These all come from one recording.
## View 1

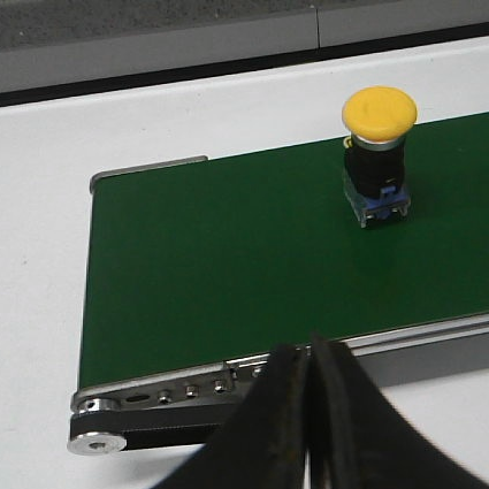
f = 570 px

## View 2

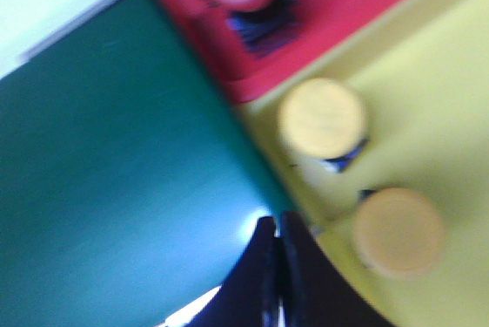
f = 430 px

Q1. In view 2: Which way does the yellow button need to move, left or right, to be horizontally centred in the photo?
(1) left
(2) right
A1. 1

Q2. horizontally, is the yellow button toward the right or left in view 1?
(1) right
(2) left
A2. 1

